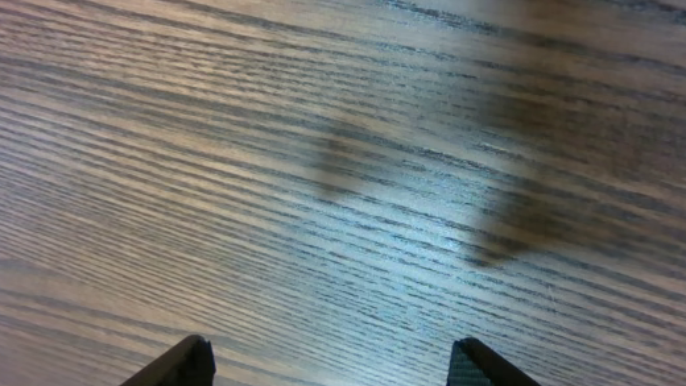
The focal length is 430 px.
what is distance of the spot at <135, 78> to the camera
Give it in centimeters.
11.6cm

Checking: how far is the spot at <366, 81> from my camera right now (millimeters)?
97mm

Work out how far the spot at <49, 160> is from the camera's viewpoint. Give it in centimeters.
14.2cm

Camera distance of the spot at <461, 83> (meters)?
0.091m

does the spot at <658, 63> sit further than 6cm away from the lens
yes

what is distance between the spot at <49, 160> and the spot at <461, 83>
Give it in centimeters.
13.5cm

